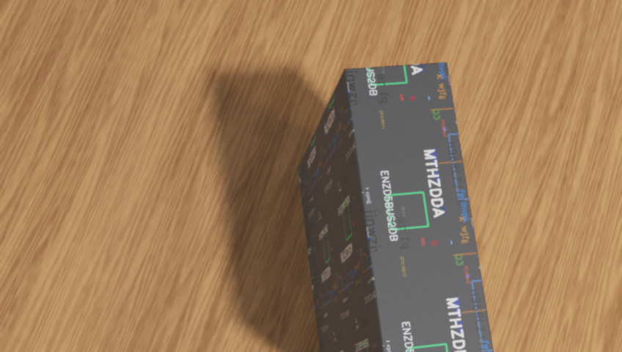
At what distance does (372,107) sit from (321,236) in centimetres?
15.2

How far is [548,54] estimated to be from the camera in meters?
0.809

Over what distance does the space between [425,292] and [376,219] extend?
4.7cm

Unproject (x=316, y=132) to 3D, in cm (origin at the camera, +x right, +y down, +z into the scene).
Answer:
(0.4, -2.9, 65.8)

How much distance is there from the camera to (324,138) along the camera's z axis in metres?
0.630

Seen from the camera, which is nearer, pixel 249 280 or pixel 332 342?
pixel 332 342

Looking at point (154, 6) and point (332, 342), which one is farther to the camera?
point (154, 6)

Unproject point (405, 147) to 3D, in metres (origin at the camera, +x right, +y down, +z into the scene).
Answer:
(0.052, -0.016, 0.542)

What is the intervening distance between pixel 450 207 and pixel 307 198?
19.9 centimetres

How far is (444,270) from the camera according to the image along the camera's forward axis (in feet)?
1.731

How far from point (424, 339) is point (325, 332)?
0.182 meters

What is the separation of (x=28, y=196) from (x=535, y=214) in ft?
1.269

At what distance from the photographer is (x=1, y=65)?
2.445ft

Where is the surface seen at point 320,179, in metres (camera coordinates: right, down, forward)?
(0.007, 0.002, 0.656)

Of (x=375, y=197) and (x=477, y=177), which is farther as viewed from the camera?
(x=477, y=177)

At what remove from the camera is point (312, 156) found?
0.684m

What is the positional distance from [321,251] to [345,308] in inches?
3.12

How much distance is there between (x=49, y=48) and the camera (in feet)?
2.472

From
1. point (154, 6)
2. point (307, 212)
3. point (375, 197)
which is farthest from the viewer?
point (154, 6)

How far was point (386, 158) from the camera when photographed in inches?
21.22

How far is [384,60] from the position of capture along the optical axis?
78.8cm

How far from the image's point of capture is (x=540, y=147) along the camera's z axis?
2.584ft

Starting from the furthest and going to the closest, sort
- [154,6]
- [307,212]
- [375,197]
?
[154,6], [307,212], [375,197]
